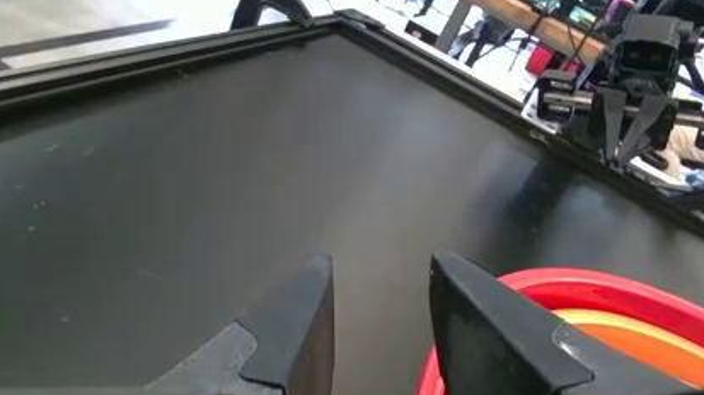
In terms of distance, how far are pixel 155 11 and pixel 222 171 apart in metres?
2.69

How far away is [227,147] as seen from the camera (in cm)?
42.3

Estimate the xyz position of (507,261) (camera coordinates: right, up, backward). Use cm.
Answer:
(12.5, -5.2, -45.4)

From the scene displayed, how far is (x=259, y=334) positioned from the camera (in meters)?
0.07

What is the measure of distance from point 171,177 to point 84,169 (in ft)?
0.18

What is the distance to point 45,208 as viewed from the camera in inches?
11.38

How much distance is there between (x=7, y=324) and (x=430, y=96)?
0.61m

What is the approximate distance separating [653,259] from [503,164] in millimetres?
182

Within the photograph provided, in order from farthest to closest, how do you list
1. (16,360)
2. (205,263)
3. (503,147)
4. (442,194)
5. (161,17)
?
(161,17)
(503,147)
(442,194)
(205,263)
(16,360)

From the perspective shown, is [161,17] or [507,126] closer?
[507,126]

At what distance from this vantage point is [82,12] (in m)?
2.39

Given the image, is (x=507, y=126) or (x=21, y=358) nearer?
(x=21, y=358)

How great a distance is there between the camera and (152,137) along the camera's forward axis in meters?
0.39

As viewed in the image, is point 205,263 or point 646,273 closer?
point 205,263

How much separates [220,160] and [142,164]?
0.202 ft

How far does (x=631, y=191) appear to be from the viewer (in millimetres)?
728

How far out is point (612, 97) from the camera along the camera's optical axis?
54.3cm

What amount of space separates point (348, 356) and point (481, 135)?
1.520 feet

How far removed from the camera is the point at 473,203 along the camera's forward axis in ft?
1.71

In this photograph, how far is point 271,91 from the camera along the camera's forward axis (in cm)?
55.1

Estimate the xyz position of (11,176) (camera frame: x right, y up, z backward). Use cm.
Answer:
(-19.1, 1.2, -29.9)

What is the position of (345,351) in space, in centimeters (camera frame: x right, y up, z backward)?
(-0.4, -8.2, -29.5)

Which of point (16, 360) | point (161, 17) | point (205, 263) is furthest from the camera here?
point (161, 17)
